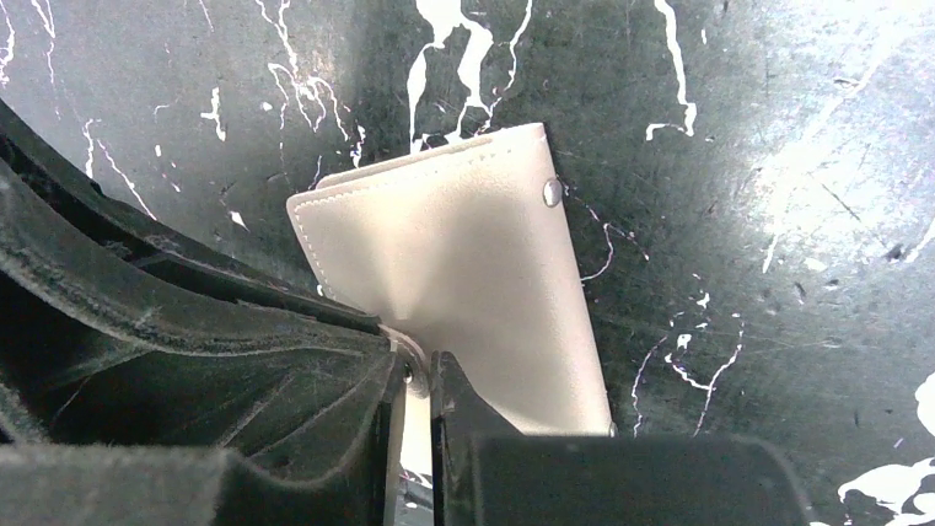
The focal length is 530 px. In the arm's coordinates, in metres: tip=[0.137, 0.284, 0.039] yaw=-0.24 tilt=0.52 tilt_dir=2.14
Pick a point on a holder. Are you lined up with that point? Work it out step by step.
Holder: at (474, 270)
Where the gripper would land: (449, 316)
Error right in the image ≈ 0.015 m
Error up in the image ≈ 0.028 m
Image right, in the arm's axes = (cos(yaw), sin(yaw)) = (cos(-0.24), sin(-0.24)) = (0.971, -0.238)
Image up, in the arm's axes = (-sin(yaw), cos(yaw)) = (0.238, 0.971)
Move = error right · image right + error up · image up = 0.015 · (0.971, -0.238) + 0.028 · (0.238, 0.971) = (0.021, 0.024) m
Goal = tip + move = (0.137, 0.284) + (0.021, 0.024) = (0.158, 0.308) m
Length of the move = √(0.021² + 0.024²) = 0.032 m
Lined up (within 0.02 m)? 0.032 ≥ 0.02, so no
